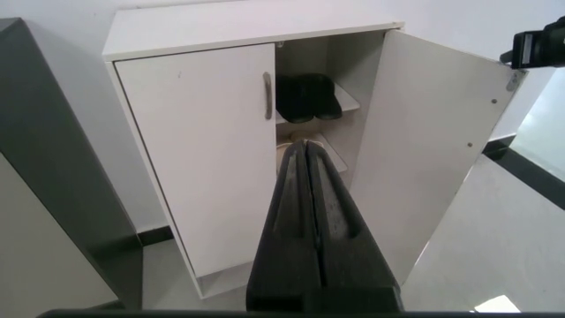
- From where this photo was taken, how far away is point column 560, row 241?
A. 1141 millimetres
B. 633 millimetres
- A
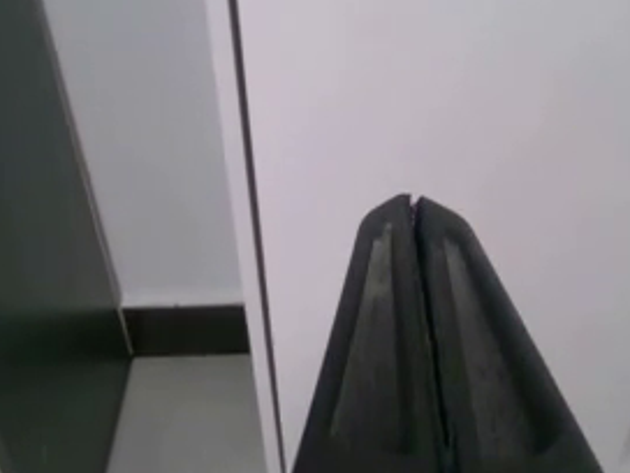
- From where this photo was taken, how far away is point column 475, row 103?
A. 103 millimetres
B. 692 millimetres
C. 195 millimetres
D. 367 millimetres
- D
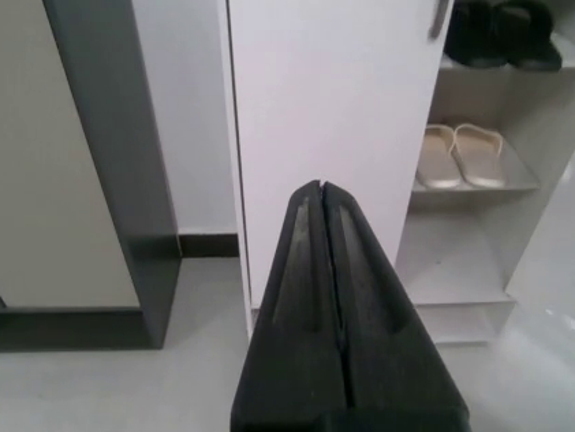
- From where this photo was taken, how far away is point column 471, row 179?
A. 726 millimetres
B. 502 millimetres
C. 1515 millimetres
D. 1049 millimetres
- A
